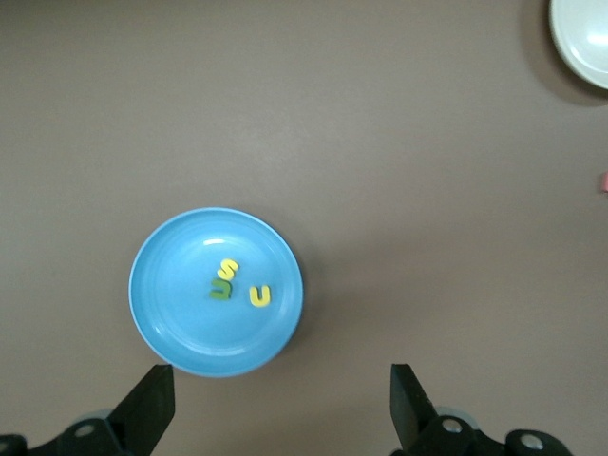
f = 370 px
**Question:** Tell me the distance from the viewpoint to the blue plate at pixel column 181, row 285. Measure in cm. Return JSON.
**Answer:** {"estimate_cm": 43.5}

**Question:** Pixel column 165, row 275 — depth? Measure in cm. Return JSON.
**Answer:** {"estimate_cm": 43.1}

**Question:** What distance separates pixel column 584, row 379 from the camera? Measure in cm. Return JSON.
**Answer:** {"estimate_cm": 48.3}

**Question:** From this vantage point, how far off is pixel column 239, row 187? Measure in cm. Return JSON.
**Answer:** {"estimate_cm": 43.5}

